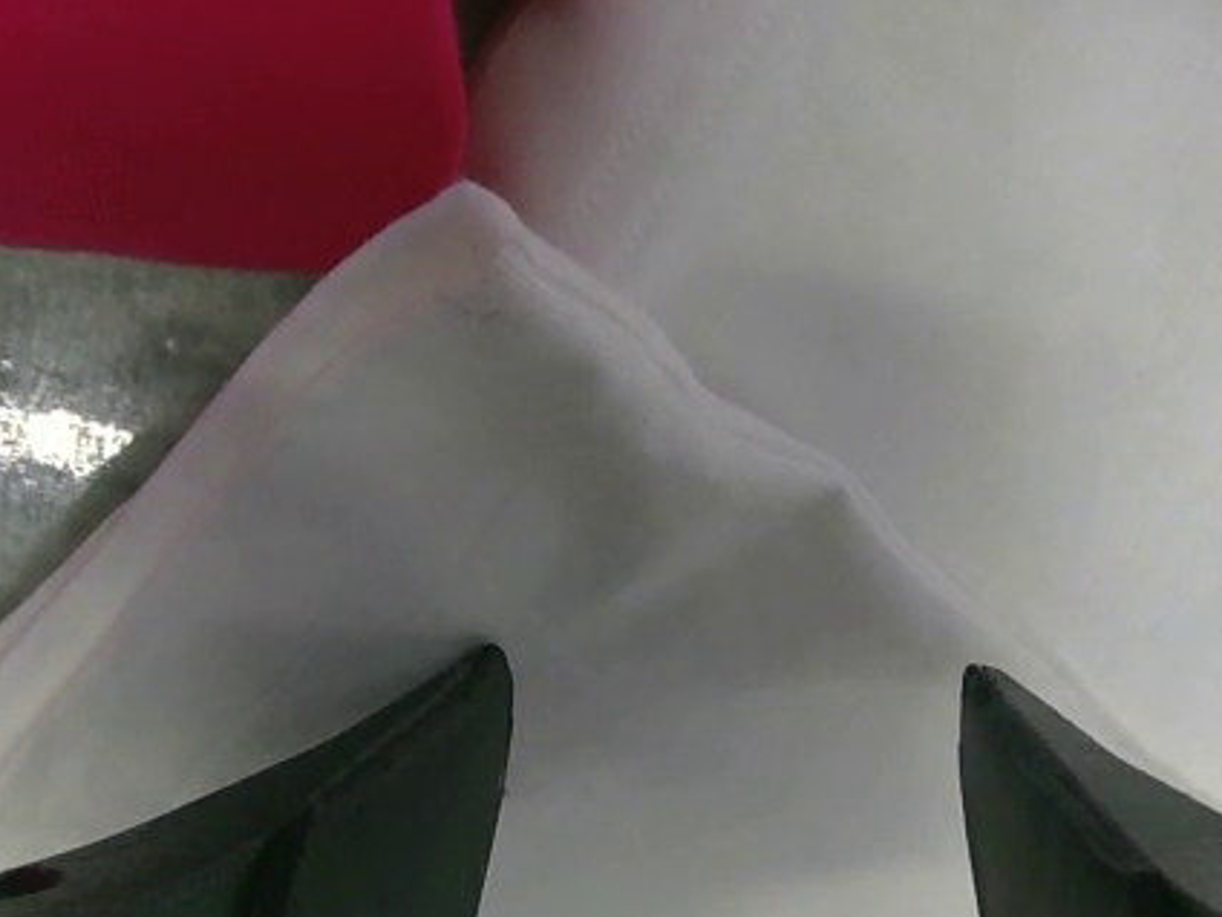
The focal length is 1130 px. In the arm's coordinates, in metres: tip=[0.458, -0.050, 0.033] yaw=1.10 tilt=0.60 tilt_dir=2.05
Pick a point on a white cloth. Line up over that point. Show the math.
White cloth: pixel (1194, 220)
Where the gripper would land: (694, 631)
Offset right in the image ~ 0.077 m
Offset up in the image ~ 0.055 m
Image right, in the arm's axes = (cos(yaw), sin(yaw)) = (cos(1.10), sin(1.10)) = (0.454, 0.891)
Image up, in the arm's axes = (-sin(yaw), cos(yaw)) = (-0.891, 0.454)
Move = offset right * image right + offset up * image up = 0.077 * (0.454, 0.891) + 0.055 * (-0.891, 0.454) = (-0.014, 0.094) m
Target = tip + move = (0.458, -0.050) + (-0.014, 0.094) = (0.444, 0.044) m
Length of the move = sqrt((-0.014)**2 + 0.094**2) = 0.095 m
Lined up already (within 0.02 m)? 0.095 >= 0.02, so no
